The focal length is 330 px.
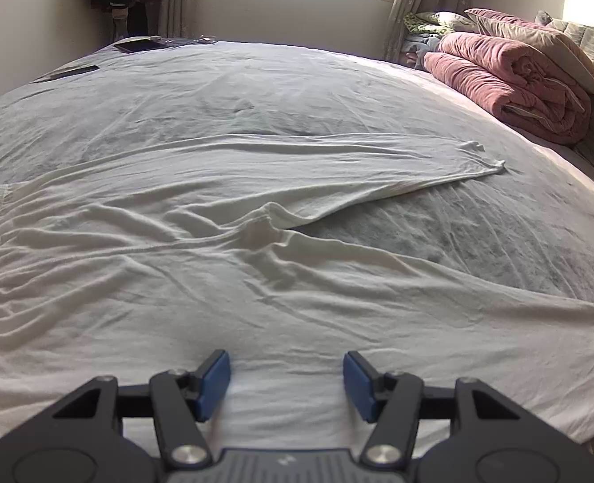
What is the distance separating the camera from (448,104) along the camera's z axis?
0.81 m

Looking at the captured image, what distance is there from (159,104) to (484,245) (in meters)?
0.47

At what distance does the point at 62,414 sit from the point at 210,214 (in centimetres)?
18.6

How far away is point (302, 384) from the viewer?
0.15 metres

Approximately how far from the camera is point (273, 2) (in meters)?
1.94

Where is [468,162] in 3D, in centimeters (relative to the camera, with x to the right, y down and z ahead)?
(25.5, -12.4, 44.1)

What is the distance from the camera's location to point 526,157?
0.59 meters

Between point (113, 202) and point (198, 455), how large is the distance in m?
0.22

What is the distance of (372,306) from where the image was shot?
0.19 m

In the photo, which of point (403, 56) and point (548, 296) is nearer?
point (548, 296)

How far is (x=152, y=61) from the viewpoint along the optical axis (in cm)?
81.5

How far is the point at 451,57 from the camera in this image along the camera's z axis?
1.11 m

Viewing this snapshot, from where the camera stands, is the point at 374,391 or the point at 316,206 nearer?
the point at 374,391

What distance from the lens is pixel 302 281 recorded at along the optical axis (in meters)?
0.20

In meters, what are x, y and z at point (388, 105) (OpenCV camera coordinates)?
(0.187, -0.281, 0.624)

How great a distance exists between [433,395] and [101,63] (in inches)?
48.08

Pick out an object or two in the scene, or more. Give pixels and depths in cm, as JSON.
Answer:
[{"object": "rolled pink quilt", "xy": [512, 77], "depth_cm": 82.6}]

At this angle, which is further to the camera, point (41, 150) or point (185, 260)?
point (41, 150)
